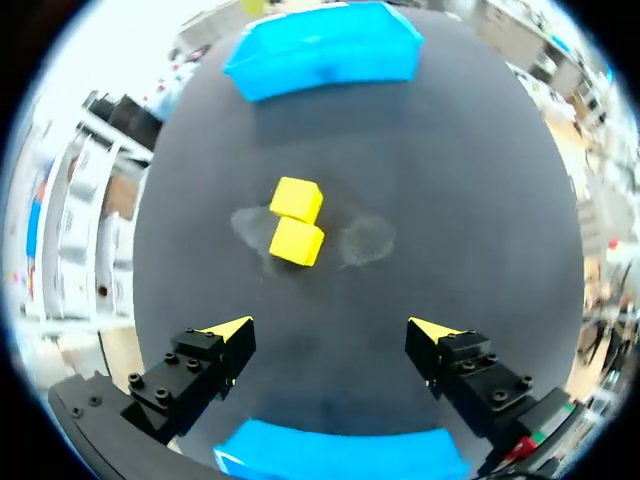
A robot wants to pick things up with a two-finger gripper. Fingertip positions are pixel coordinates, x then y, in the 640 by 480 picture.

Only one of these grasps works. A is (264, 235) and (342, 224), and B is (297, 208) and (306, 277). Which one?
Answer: A

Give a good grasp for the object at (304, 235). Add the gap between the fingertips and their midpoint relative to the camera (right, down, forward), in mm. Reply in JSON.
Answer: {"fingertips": [[269, 228], [335, 221]], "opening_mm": 60, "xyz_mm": [-25, -17, 180]}

